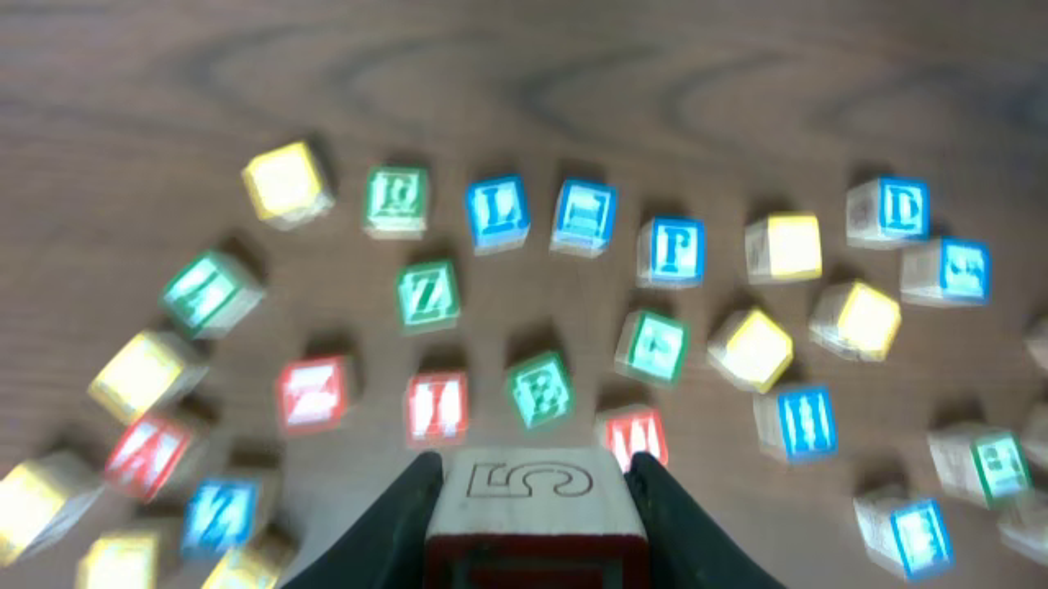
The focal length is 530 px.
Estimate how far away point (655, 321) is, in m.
0.29
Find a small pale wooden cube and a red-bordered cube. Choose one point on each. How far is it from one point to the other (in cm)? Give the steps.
Small pale wooden cube: pixel (783, 247), depth ≈ 30.1 cm
Red-bordered cube: pixel (438, 395), depth ≈ 28.0 cm
Gap across the image ≈ 20.8 cm
Depth gap = 30.1 - 28.0 = 2.1 cm
Distance = √(gap across the image² + depth gap²) = √(20.8² + 2.1²) = 20.9 cm
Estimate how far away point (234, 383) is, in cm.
30.1
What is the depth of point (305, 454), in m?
0.30
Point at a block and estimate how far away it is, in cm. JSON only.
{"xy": [889, 203], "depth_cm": 30.7}
